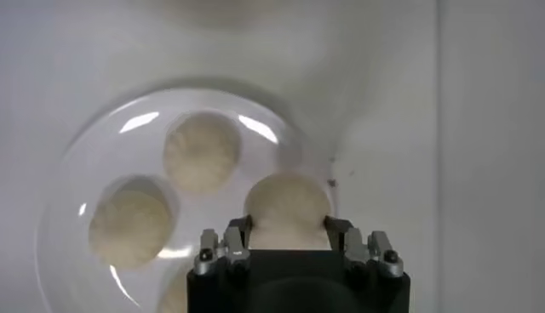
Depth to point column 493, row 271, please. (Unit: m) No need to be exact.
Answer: 0.36 m
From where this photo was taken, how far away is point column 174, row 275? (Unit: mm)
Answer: 364 mm
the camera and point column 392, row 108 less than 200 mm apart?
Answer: no
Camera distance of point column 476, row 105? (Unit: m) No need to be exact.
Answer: 0.39 m
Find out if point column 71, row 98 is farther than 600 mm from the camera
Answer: no
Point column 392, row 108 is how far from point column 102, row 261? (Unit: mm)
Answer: 459 mm
